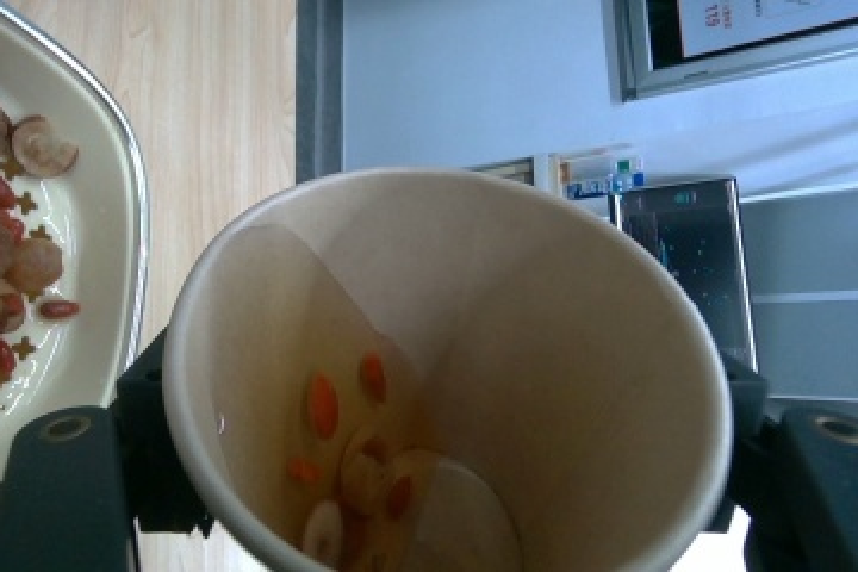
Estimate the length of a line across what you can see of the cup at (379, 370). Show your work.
True size ≈ 7.4 cm
Opposite edges: (165, 370), (723, 370)
Size in pixels = 723 - 165 = 558 px
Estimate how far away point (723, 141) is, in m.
1.306
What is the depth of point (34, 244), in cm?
15.7
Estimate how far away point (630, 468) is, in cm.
7.8
